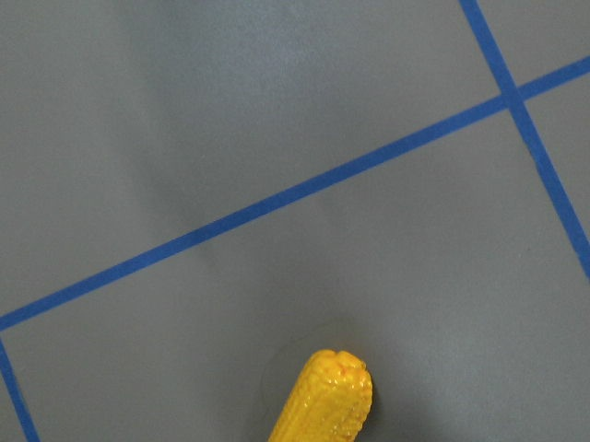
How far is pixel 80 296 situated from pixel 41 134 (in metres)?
0.121

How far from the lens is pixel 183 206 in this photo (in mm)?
299

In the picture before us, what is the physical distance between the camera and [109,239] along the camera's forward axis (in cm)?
30.5

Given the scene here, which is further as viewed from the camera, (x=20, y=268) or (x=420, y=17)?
(x=20, y=268)

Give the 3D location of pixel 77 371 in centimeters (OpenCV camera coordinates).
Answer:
(-15.8, 11.1, 30.8)

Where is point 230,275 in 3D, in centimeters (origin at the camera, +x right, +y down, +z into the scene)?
(-4.5, 3.9, 29.6)

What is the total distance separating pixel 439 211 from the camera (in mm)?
281

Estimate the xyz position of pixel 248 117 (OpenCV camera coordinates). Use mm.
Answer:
(-32, -71, 295)

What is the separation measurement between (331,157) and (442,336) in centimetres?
14.0

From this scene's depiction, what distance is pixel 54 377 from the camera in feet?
1.018

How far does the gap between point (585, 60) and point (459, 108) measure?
84 mm

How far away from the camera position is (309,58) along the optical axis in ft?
0.951

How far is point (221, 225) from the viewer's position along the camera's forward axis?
0.296 metres

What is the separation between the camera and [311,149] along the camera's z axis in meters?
0.290

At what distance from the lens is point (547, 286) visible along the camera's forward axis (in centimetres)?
27.4

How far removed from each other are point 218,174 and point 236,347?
121 millimetres

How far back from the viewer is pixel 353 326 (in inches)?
11.29

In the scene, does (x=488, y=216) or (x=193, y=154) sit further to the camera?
(x=193, y=154)

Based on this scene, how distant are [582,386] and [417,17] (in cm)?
26.3

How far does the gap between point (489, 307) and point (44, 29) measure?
0.369 meters

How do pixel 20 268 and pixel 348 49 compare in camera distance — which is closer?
pixel 348 49
